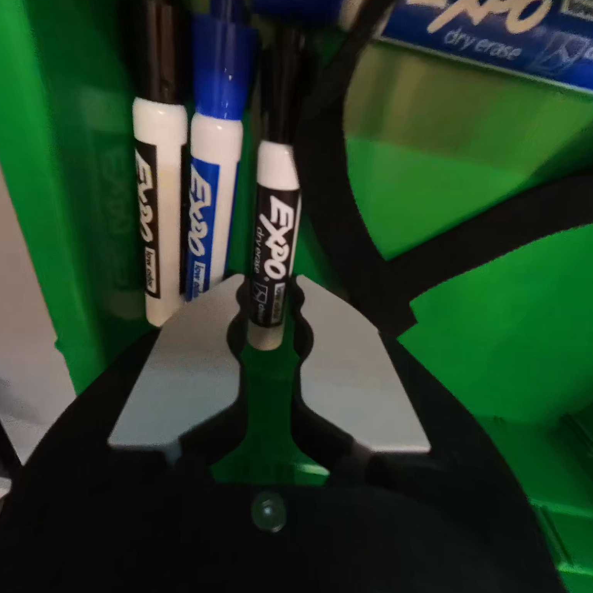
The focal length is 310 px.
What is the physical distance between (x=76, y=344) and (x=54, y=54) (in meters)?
0.088

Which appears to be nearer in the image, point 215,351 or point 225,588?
point 225,588

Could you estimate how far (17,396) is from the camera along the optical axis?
21.2 cm

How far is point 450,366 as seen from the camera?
0.610ft

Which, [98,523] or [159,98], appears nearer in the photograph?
[98,523]

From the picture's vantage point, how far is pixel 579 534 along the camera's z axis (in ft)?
0.570

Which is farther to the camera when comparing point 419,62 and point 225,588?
point 419,62

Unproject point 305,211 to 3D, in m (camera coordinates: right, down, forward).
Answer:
(0.003, -0.032, 0.117)

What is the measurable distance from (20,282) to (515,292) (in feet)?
0.807

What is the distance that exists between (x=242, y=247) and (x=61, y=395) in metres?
0.188

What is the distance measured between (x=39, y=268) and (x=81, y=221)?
0.066ft

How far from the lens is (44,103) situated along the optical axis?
2.54 inches

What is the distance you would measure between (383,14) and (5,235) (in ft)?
0.566

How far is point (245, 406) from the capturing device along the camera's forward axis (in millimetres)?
75

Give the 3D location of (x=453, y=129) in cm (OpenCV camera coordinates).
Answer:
(5.3, -5.7, 11.1)

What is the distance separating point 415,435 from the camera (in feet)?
0.227

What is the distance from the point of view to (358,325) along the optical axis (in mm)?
101

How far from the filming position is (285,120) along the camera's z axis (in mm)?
96

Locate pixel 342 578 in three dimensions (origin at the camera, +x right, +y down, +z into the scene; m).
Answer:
(0.006, 0.039, 0.044)

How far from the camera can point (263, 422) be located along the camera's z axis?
171 mm

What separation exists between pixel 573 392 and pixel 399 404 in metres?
0.187
